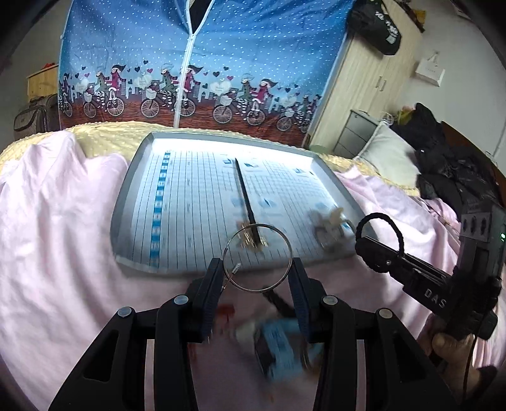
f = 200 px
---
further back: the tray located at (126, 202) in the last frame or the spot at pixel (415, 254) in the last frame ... spot at pixel (415, 254) in the last frame
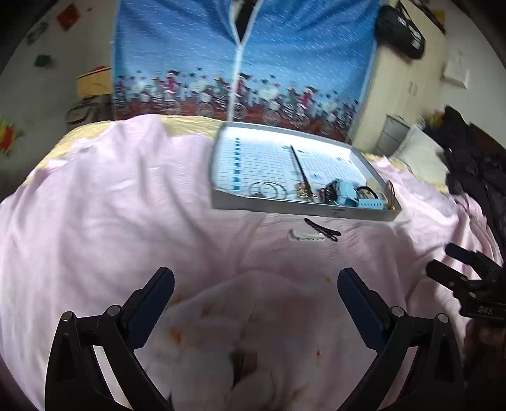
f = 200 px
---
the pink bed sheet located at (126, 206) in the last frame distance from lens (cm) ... 19.9
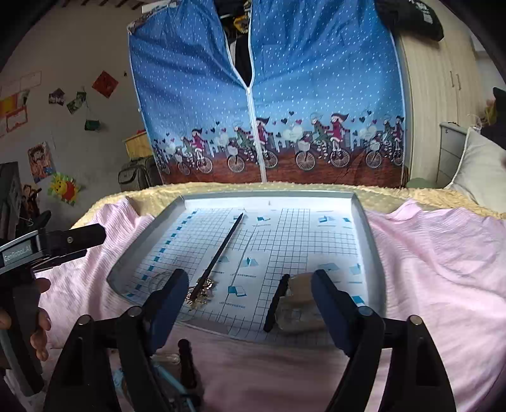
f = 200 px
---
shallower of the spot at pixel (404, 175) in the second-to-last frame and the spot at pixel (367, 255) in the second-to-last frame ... spot at pixel (367, 255) in the second-to-last frame
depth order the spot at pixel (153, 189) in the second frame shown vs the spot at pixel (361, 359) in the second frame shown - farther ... spot at pixel (153, 189) in the second frame shown
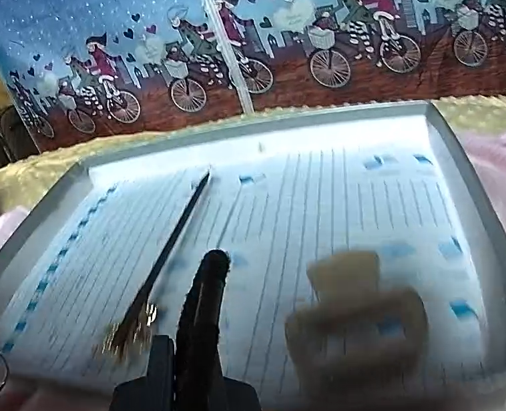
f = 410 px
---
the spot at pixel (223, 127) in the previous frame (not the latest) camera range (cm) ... 90.4
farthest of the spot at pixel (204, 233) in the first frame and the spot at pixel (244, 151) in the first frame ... spot at pixel (244, 151) in the first frame
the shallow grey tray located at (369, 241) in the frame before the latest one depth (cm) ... 21.0
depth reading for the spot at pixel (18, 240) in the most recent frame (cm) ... 31.6
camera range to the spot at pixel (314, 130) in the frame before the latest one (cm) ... 78.0
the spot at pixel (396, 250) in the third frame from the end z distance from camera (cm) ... 23.8
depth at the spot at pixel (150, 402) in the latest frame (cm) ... 8.2
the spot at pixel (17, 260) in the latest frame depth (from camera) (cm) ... 30.8
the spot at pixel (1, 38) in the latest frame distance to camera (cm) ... 100.7
